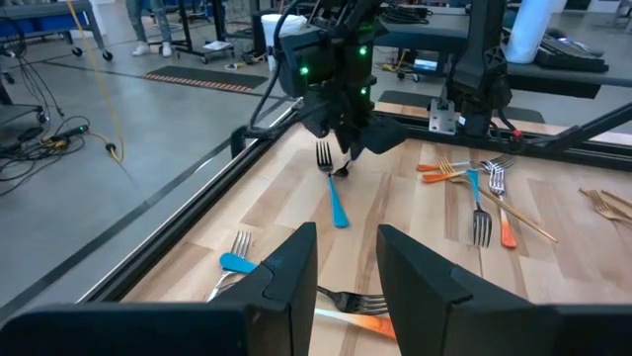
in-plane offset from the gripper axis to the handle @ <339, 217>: 16 mm right / 140 mm down.
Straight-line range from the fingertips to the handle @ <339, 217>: 330 mm.
